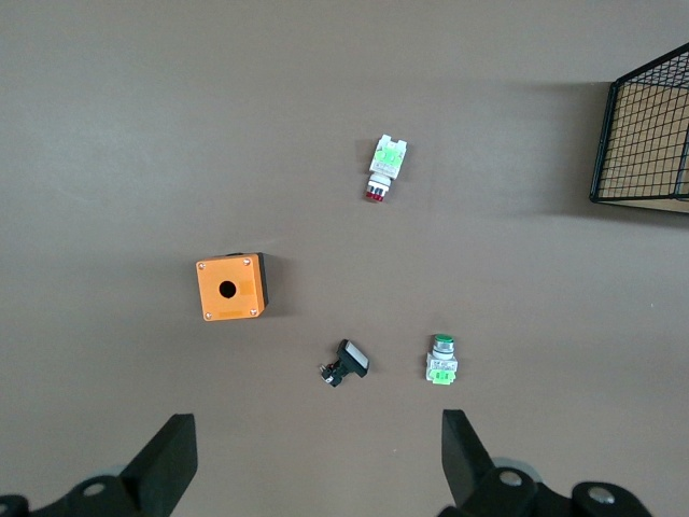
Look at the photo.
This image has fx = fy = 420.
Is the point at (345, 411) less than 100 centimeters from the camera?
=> yes
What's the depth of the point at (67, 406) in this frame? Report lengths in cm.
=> 61.1 centimeters
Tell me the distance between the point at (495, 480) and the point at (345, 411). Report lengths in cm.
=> 52.9 centimeters
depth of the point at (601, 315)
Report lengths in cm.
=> 58.1 centimeters
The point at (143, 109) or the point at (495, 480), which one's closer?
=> the point at (495, 480)
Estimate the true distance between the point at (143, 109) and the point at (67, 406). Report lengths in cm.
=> 44.4 centimeters
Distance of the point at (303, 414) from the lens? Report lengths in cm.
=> 60.7 centimeters
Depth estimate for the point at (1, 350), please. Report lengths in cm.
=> 60.0 centimeters
